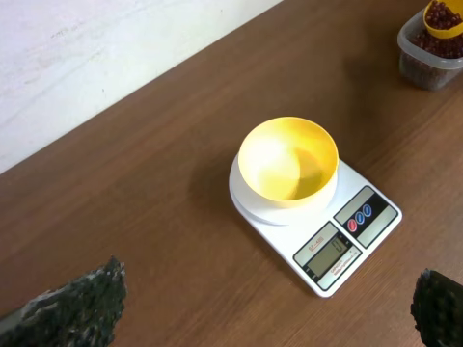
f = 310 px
what's the side-to-side gap from the fingers to the pale yellow bowl seen at (287,157)
In cm, please. Tell me briefly.
Answer:
Probably 1.8 cm to the right.
lateral delta fingertips to the white scale seen at (324,235)
In cm, please. Answer in a sentence.
Answer:
I'd say 6.2 cm to the right.
With 78 cm more along my pointing direction, would I still be short of the pale yellow bowl seen at (287,157)?
Answer:
no
Estimate the distance from the fingertips to the red button seen at (352,225). In cm, please. Answer in a sentence.
Answer:
It's 31.7 cm.
How far forward, along the gripper's axis, is the white scale seen at (324,235) from the tips of the jaws? In cm, please. Tell me briefly.
Answer:
24.5 cm from the fingertips.
